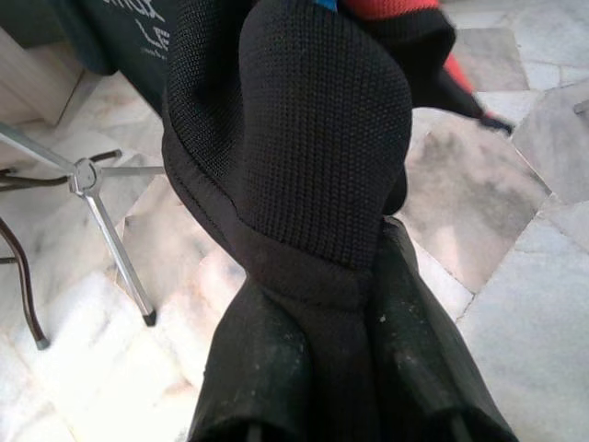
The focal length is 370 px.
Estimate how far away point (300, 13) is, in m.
0.058
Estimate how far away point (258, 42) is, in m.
0.062
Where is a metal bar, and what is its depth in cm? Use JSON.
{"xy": [98, 211], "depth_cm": 75.5}
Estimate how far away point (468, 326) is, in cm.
69.7
